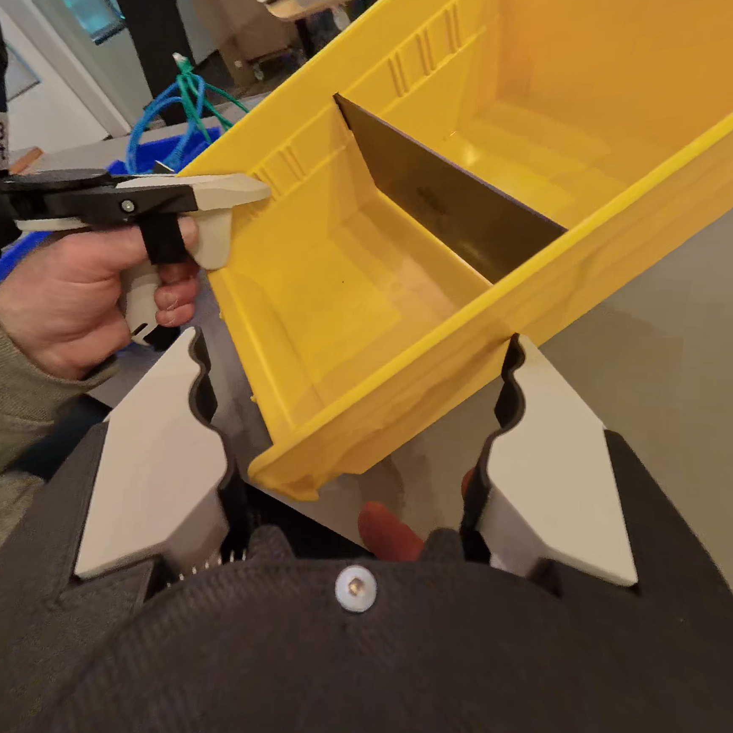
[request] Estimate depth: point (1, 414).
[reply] ~21.0 centimeters
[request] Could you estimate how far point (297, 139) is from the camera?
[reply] ~22.7 centimeters
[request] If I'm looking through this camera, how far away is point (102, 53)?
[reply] ~378.6 centimeters
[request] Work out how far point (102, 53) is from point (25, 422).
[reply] ~594.3 centimeters
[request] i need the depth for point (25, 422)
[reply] ~22.1 centimeters
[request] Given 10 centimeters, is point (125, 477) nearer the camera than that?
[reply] yes
